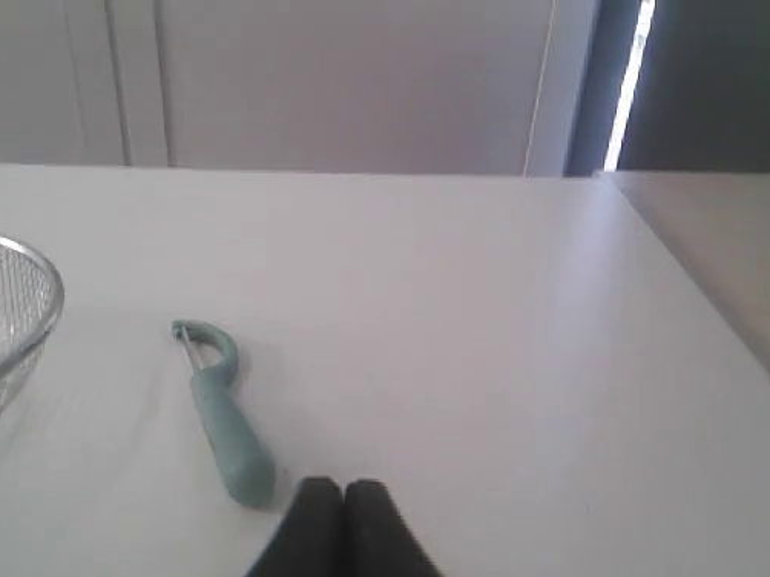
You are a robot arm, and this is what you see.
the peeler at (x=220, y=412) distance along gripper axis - 0.25 m.
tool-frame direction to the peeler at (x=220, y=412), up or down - Down.
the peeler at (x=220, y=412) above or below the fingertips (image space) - Above.
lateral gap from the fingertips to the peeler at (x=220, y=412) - 0.06 m to the left.
